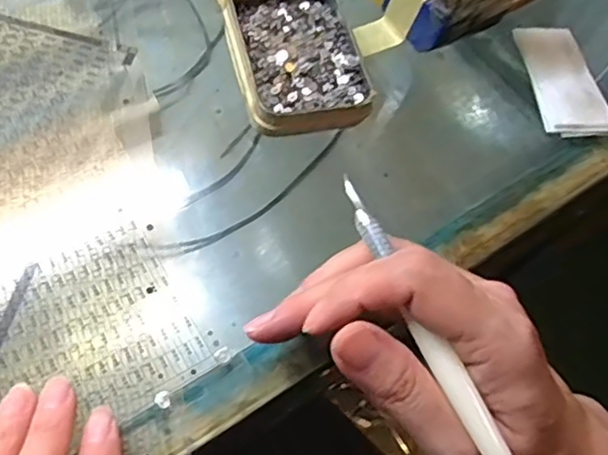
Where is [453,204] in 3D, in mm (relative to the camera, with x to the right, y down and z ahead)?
(134, -23, 584)

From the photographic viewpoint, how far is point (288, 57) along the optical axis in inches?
12.06

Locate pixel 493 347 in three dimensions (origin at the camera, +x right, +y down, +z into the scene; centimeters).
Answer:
(5.9, 3.8, 20.6)

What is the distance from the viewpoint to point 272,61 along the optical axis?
0.30 m

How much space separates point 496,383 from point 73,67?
0.24 metres

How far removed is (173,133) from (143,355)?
0.28 metres

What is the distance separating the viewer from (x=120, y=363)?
0.766 feet

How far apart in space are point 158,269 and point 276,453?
9.89 inches

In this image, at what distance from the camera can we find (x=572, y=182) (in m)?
0.32

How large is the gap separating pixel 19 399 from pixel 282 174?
0.32 metres

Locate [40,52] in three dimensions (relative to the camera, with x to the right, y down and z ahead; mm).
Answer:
(-138, -92, 293)

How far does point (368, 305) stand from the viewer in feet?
0.67

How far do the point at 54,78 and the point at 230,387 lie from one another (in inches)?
6.87

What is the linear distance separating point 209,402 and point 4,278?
9.8 cm

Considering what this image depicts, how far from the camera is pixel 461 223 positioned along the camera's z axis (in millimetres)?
298

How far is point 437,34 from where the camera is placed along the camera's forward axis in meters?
0.32

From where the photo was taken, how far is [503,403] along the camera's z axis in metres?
0.21

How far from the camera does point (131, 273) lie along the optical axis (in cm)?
25.0
